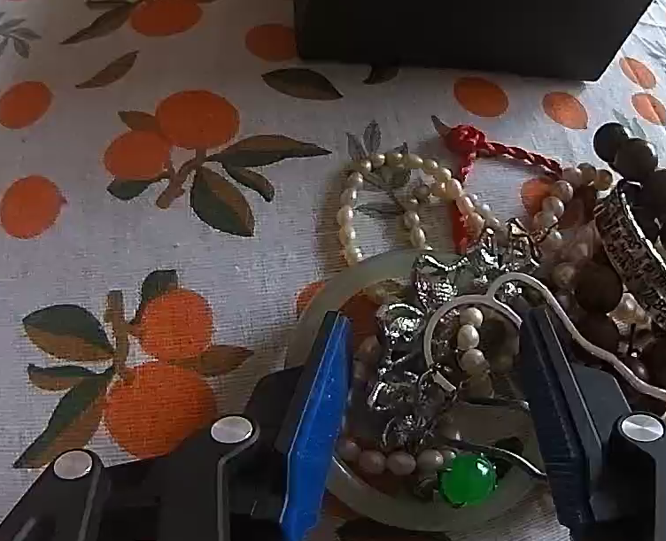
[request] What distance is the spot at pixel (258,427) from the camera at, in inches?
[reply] 3.3 in.
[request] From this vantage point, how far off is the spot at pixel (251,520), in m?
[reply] 0.072 m.
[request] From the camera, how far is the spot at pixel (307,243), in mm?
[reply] 150 mm.
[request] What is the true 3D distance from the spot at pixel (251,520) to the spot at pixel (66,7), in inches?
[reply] 7.6 in.
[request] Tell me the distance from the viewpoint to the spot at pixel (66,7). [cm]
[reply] 17.7 cm.
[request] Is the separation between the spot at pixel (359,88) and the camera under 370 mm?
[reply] Yep.
